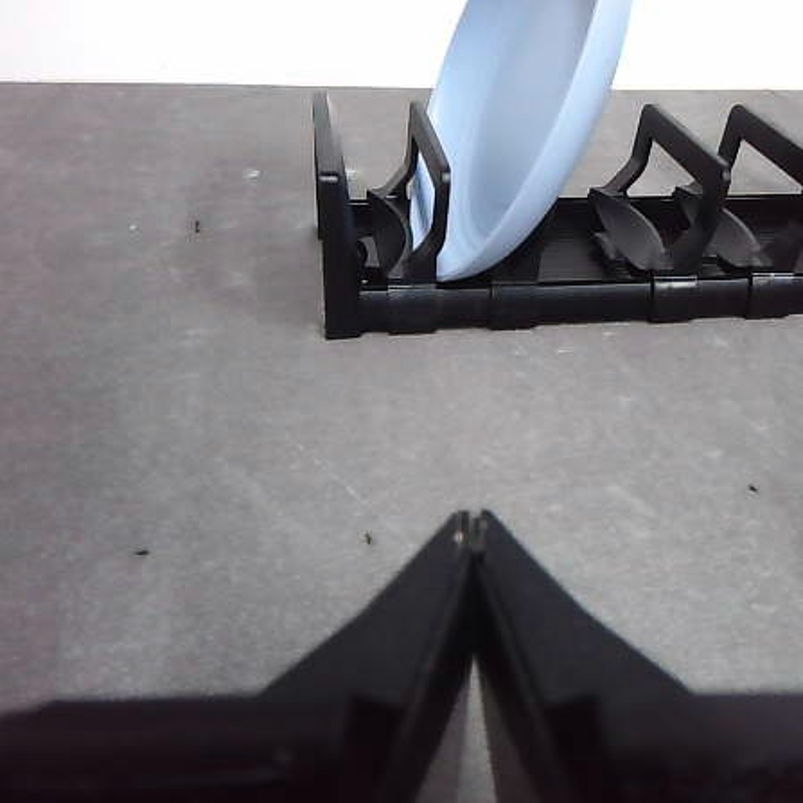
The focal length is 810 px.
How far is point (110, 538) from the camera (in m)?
0.273
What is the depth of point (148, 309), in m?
0.388
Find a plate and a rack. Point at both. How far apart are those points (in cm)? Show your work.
Plate: at (536, 47), depth ≈ 41.2 cm
Rack: at (699, 250), depth ≈ 40.8 cm
Gap across the image ≈ 13.1 cm
Depth gap = 41.2 - 40.8 = 0.4 cm
Straight-line distance = √(gap across the image² + depth gap²) = √(13.1² + 0.4²) = 13.1 cm
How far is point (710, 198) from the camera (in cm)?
39.7
